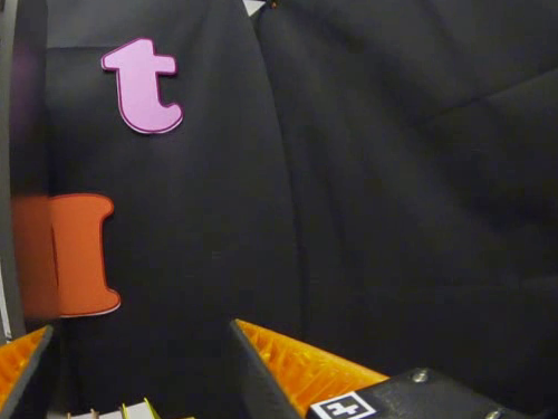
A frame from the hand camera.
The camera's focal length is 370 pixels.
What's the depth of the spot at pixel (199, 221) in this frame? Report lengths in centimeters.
Estimated at 85.3 cm.
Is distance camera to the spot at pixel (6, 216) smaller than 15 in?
yes
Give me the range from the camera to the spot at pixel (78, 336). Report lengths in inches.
Maybe 27.3 in.
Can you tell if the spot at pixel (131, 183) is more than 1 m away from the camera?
no
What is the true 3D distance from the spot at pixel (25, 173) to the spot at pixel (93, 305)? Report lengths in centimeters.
50.0 cm
